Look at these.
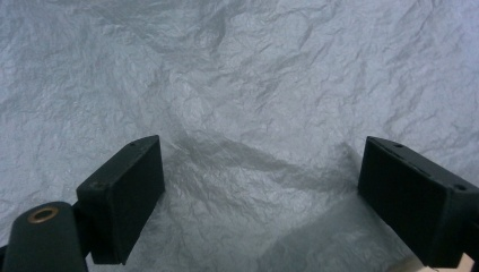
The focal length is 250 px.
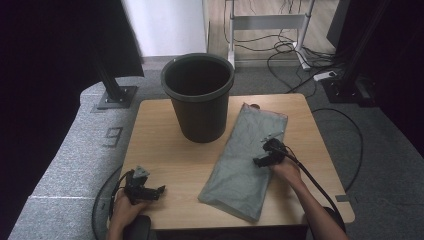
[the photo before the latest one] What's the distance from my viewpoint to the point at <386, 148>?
3.4 inches
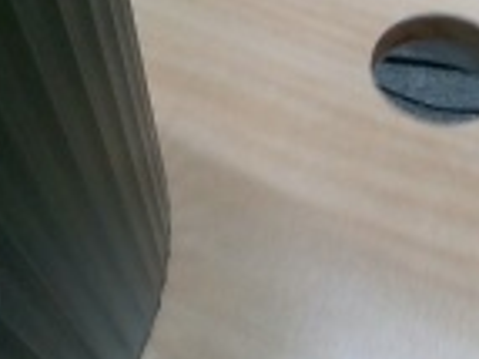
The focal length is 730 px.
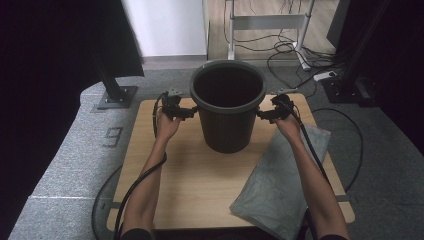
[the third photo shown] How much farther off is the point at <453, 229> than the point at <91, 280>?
2.1 inches
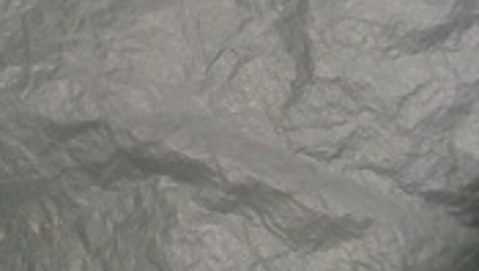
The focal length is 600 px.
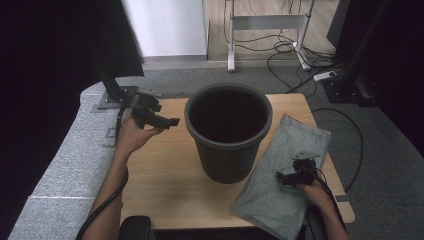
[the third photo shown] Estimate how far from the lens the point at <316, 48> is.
10.4 inches
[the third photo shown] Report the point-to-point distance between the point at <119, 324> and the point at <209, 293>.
1.4 inches
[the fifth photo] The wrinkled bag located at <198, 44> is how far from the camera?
5.1 inches
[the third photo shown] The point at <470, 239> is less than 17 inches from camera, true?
yep
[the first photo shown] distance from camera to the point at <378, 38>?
5.8 inches
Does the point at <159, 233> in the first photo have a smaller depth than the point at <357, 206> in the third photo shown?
yep
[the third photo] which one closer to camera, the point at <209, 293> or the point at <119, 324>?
the point at <119, 324>
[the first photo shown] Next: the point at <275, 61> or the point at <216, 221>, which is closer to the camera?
the point at <216, 221>
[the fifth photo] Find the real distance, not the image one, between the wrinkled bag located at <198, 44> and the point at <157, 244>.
1.8 inches
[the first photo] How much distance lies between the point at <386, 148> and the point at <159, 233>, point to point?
4.2 inches
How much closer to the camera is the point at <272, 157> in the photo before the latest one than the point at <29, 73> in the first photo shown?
0.9 inches
